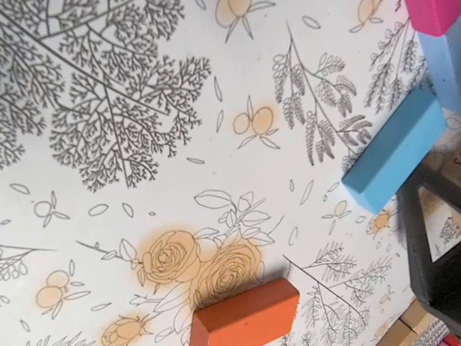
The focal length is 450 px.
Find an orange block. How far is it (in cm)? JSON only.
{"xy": [248, 319], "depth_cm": 22.5}
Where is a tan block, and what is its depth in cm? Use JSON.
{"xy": [394, 345], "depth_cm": 37.5}
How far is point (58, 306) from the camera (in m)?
0.175
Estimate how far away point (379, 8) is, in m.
0.188
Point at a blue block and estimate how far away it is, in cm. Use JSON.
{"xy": [412, 129], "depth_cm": 22.5}
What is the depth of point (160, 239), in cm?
18.7
